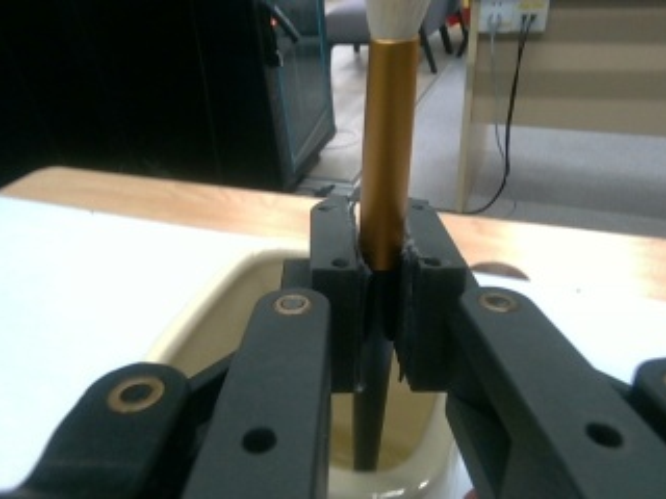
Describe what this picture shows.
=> A dark gripper holds a brush upright over a cream container on a table, with a black cabinet, a chair and a wall outlet with cables in the background.
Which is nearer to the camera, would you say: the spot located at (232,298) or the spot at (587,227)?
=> the spot located at (232,298)
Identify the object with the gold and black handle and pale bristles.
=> It is a brush, which looks like a makeup brush.
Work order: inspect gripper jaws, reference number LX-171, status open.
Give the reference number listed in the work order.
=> The reference number is LX-171.
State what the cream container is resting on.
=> The cream container is resting on a table with a white covering and a wooden edge.
